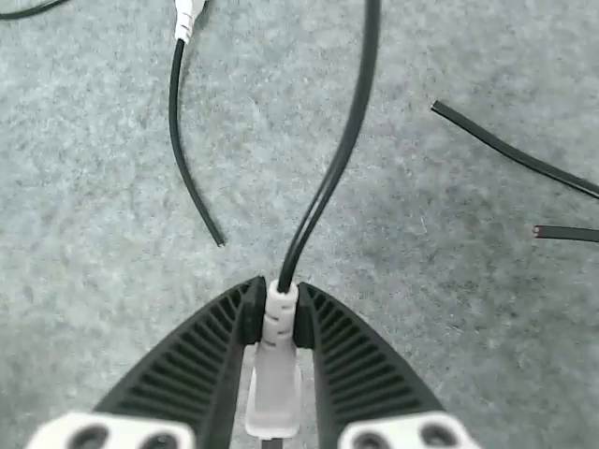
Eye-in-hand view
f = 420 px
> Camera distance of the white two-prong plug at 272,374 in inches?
~4.9 inches
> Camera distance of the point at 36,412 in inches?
~8.6 inches
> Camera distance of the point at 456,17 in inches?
~8.4 inches
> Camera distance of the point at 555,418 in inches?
~6.7 inches
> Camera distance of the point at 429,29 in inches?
~8.5 inches
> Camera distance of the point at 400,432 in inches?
~2.9 inches
